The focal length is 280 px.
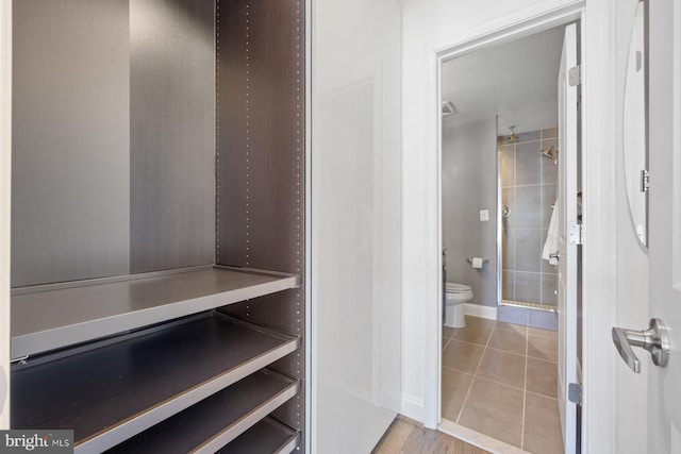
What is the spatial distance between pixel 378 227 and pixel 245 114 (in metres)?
0.78

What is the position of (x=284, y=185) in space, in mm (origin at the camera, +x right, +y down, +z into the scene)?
(-202, -150, 1014)

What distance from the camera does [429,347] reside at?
1562mm

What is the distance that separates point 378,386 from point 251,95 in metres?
1.48

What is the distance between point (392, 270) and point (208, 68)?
1.32 m

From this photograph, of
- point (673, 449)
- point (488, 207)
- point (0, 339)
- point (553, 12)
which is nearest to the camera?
point (0, 339)

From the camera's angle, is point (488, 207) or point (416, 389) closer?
point (416, 389)

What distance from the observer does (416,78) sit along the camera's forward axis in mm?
1596

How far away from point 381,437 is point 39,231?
169cm

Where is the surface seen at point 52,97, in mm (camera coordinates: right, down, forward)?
(-849, -383, 827)

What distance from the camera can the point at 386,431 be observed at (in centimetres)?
154

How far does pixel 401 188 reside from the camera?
5.42 ft

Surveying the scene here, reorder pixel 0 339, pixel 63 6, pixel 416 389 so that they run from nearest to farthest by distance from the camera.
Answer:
1. pixel 0 339
2. pixel 63 6
3. pixel 416 389

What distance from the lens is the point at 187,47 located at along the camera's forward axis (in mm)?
1163

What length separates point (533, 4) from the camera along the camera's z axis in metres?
1.26

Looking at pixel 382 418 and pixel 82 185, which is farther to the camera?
pixel 382 418

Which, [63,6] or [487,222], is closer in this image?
[63,6]

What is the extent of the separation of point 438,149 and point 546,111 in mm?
2276

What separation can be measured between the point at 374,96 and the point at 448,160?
2.66 metres

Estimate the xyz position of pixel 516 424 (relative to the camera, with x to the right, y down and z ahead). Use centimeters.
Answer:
(100, 112, 158)

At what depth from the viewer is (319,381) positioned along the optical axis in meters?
1.01

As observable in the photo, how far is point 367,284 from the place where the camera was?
1.33m

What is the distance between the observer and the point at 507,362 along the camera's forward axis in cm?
234
